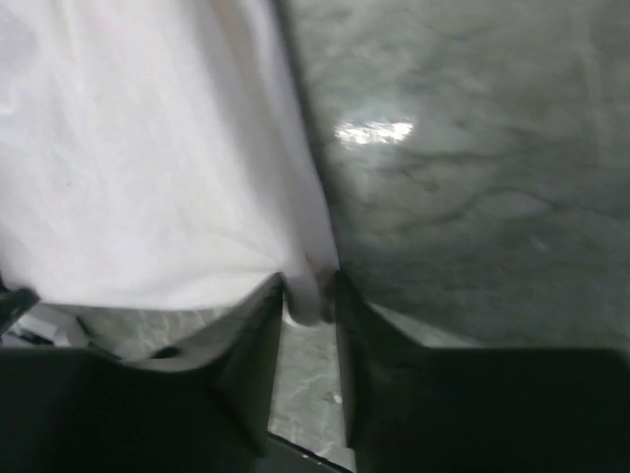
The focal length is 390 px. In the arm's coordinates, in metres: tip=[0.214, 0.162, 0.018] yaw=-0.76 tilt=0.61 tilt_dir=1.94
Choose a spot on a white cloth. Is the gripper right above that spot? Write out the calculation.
White cloth: pixel (160, 187)
Spot straight below the gripper: (314, 276)
Gap right in the image ≈ -0.089 m
Gap up in the image ≈ 0.012 m
Image right, in the arm's axes = (cos(yaw), sin(yaw)) = (cos(-0.76), sin(-0.76)) = (0.725, -0.689)
Image up, in the arm's axes = (-sin(yaw), cos(yaw)) = (0.689, 0.725)
Move = gap right × image right + gap up × image up = -0.089 × (0.725, -0.689) + 0.012 × (0.689, 0.725) = (-0.056, 0.070) m
New position = tip + move = (0.214, 0.162) + (-0.056, 0.070) = (0.158, 0.232) m
Distance to move = √((-0.056)² + 0.070²) = 0.090 m
Lined up (within 0.02 m)? 0.090 ≥ 0.02, so no
